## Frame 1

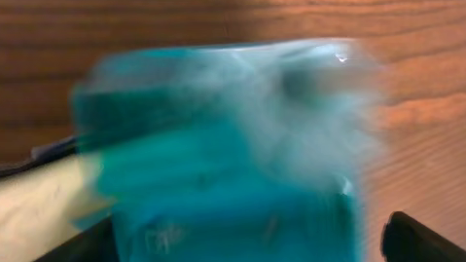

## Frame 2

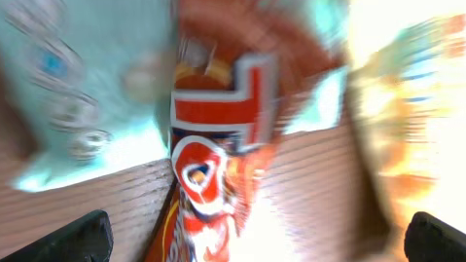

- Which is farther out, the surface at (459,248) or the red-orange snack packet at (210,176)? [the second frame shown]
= red-orange snack packet at (210,176)
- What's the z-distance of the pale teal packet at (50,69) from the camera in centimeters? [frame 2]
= 11.4
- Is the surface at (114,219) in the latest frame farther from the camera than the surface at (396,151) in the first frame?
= No
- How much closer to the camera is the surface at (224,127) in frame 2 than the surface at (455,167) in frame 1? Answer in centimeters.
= 9.9
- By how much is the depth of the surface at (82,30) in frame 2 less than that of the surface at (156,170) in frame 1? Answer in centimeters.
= 2.9
